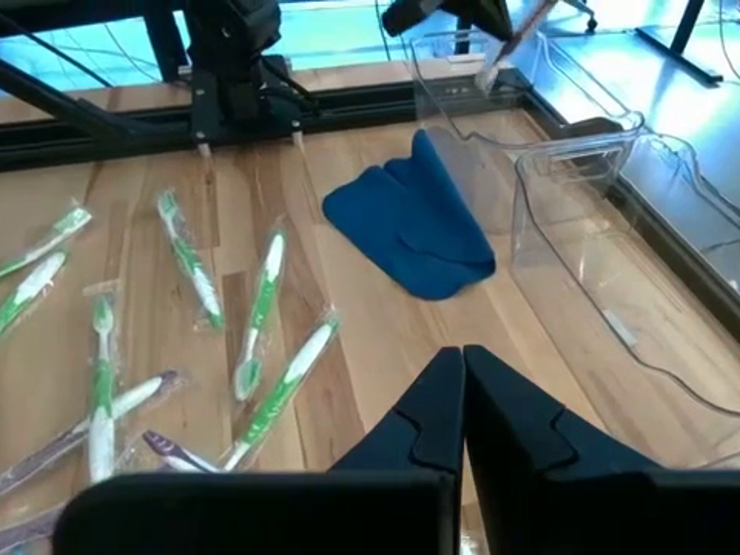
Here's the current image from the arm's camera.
the surface at (646, 272) camera depth (millimeters) = 444
the surface at (583, 22) camera depth (millimeters) = 3248
the surface at (239, 165) camera depth (millimeters) = 581
the surface at (703, 409) camera depth (millimeters) = 344
